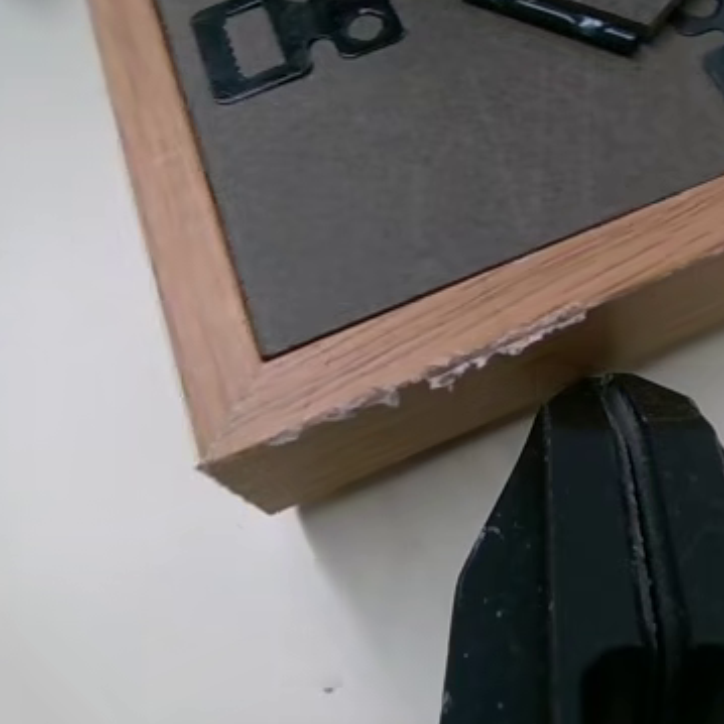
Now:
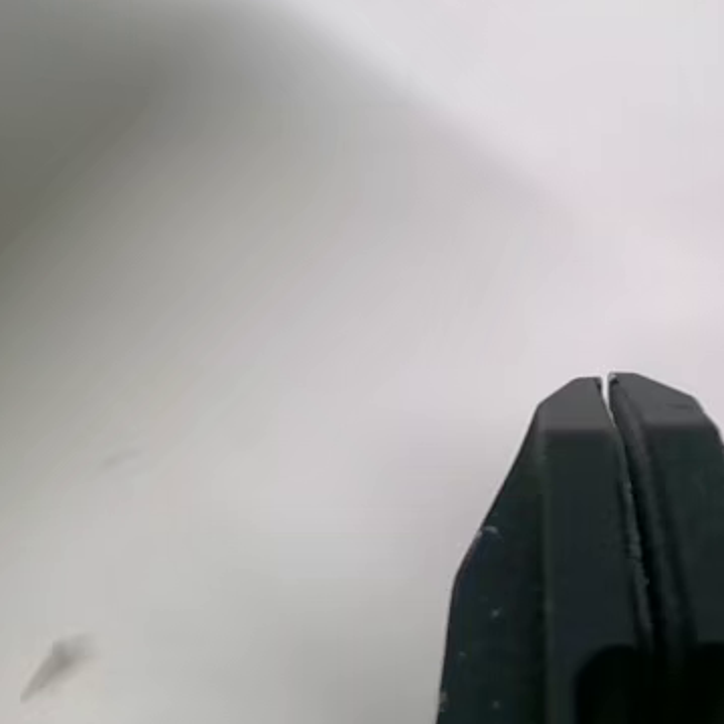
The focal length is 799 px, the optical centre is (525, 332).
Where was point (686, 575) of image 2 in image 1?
on the gripper
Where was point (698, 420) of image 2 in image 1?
on the gripper
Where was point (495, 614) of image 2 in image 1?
on the gripper
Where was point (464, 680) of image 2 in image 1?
on the gripper
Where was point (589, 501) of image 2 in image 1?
on the gripper
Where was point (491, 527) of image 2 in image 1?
on the gripper
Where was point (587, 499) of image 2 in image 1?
on the gripper
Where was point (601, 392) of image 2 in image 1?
on the gripper
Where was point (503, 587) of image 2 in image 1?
on the gripper
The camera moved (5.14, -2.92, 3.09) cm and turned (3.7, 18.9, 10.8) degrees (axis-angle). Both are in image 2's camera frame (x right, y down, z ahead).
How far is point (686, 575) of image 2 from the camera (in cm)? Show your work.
Same point in image 1: it moves with the camera, so can't triangulate
Depth by eye ≈ 6.1 cm
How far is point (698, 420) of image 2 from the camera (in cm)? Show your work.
Same point in image 1: it moves with the camera, so can't triangulate
Depth by eye ≈ 7.5 cm
